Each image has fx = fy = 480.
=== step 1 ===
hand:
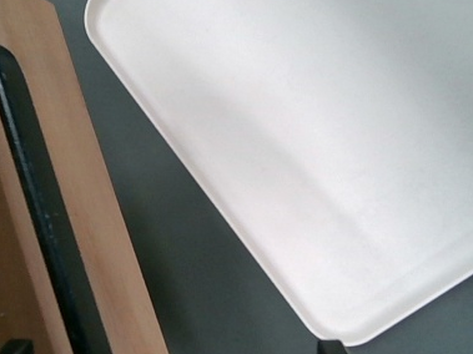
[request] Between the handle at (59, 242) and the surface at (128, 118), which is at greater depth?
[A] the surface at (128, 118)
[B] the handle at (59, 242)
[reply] A
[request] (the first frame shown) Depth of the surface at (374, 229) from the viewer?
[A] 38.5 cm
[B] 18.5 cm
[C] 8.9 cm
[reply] A
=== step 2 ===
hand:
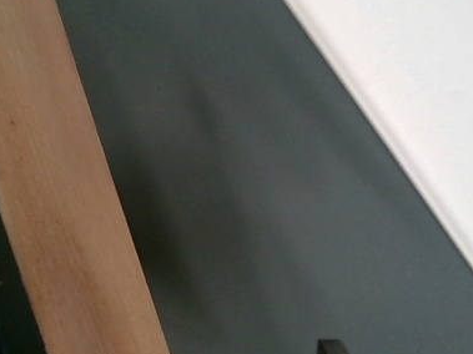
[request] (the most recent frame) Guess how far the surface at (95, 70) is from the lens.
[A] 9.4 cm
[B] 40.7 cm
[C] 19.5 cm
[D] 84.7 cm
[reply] B
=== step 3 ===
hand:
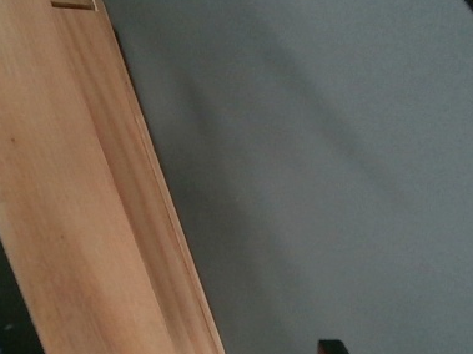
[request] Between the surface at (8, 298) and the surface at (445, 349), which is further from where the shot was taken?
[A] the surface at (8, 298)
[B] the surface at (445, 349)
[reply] B
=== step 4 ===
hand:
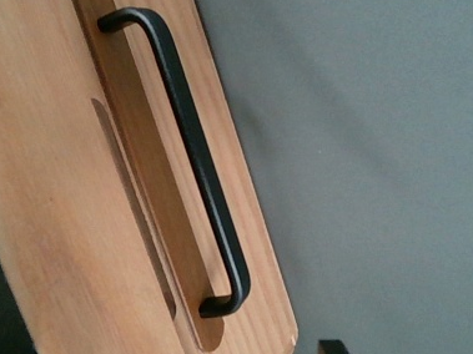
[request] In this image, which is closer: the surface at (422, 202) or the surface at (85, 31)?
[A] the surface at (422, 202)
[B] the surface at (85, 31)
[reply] B
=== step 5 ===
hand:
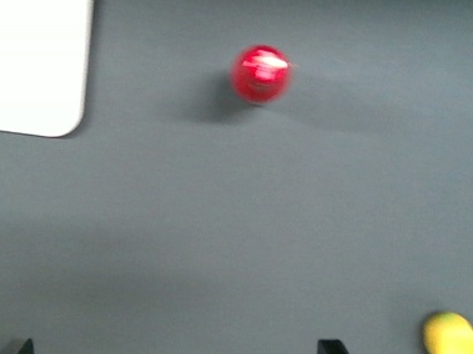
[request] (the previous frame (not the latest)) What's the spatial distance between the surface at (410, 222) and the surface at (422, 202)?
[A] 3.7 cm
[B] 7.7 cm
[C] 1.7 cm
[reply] C
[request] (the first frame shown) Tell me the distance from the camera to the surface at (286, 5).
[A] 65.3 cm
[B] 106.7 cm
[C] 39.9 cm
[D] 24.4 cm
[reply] C
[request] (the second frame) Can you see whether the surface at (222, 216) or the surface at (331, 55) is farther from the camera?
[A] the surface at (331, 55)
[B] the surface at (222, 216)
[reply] B
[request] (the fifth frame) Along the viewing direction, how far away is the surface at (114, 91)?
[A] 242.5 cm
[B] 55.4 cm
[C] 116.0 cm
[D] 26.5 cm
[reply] B
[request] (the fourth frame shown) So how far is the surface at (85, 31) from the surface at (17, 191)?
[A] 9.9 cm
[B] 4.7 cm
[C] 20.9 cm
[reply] A
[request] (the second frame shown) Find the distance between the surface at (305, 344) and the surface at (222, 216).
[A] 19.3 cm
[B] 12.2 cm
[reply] B
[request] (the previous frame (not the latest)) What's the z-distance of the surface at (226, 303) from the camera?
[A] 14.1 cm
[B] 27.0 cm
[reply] B
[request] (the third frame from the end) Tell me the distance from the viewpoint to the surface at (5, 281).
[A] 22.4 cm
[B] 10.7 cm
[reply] B
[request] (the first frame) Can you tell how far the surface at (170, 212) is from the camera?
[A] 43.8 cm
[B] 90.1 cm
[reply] A
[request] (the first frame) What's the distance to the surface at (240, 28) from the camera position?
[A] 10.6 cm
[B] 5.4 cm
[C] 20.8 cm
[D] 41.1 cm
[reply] D
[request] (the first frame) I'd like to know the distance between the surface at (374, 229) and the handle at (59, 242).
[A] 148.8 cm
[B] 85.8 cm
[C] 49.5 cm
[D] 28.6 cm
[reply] D
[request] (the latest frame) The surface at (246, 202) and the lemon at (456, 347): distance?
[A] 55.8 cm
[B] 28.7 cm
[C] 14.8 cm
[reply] B
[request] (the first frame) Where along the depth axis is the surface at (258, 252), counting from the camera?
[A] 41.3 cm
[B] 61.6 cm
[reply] A
